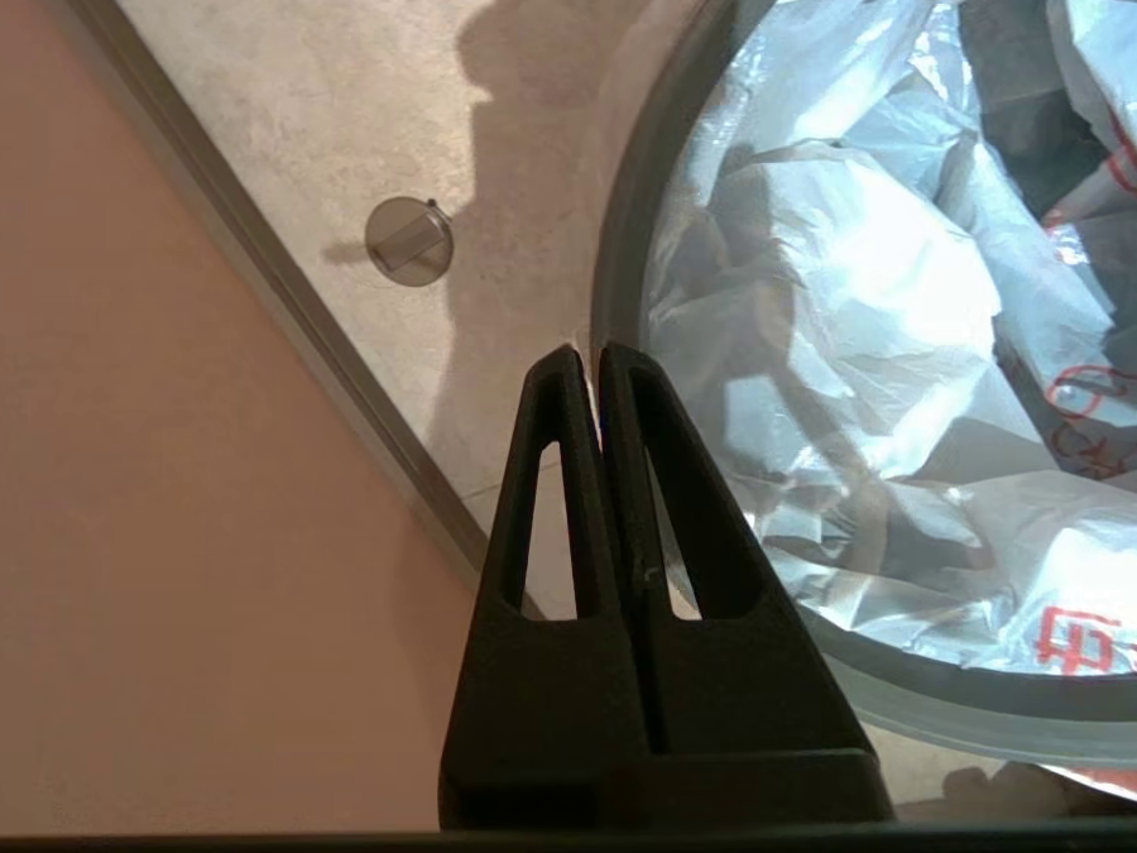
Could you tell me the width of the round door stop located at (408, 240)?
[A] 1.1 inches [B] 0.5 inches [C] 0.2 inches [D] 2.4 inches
D
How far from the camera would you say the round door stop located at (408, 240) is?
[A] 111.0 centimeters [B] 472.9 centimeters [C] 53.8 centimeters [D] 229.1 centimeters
C
